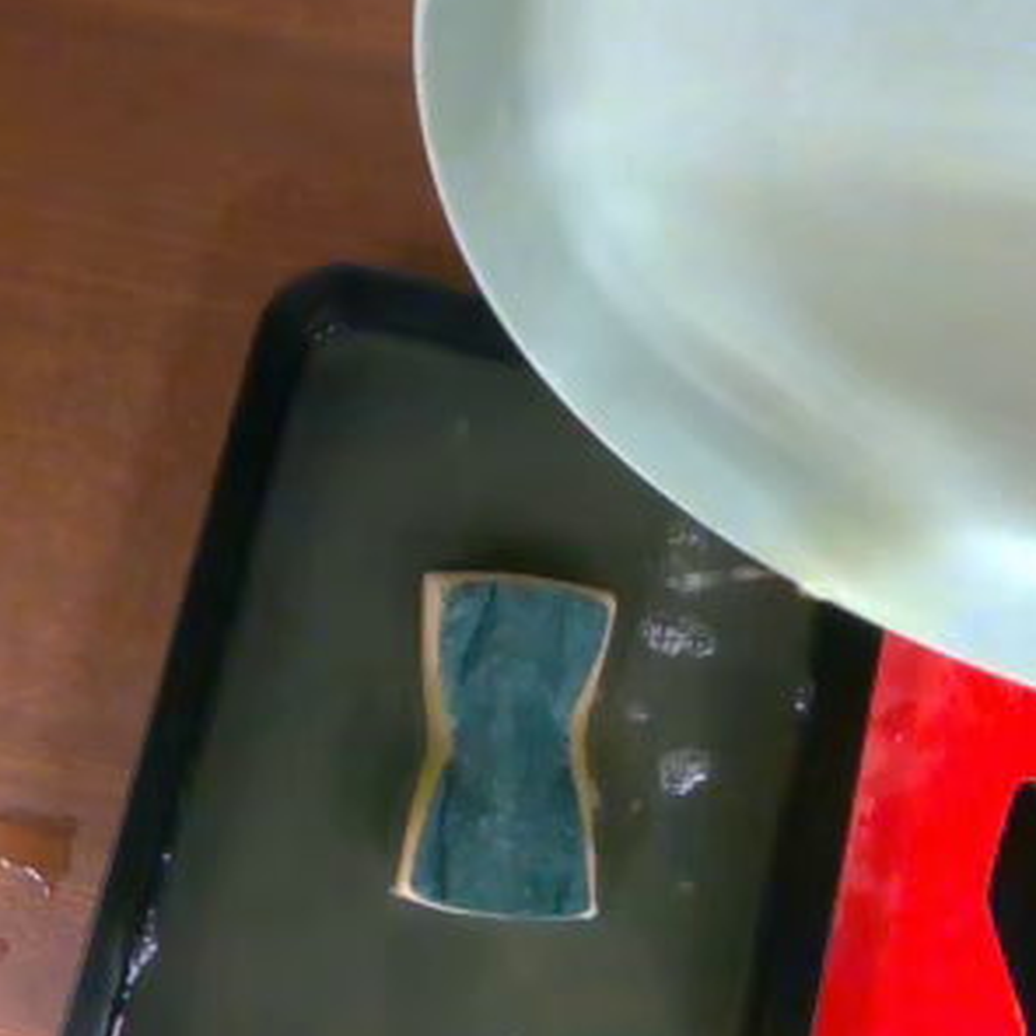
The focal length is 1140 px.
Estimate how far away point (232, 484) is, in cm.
33.9
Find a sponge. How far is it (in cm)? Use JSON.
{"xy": [498, 845], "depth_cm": 30.7}
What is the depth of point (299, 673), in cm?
34.3
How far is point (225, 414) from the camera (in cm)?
36.5
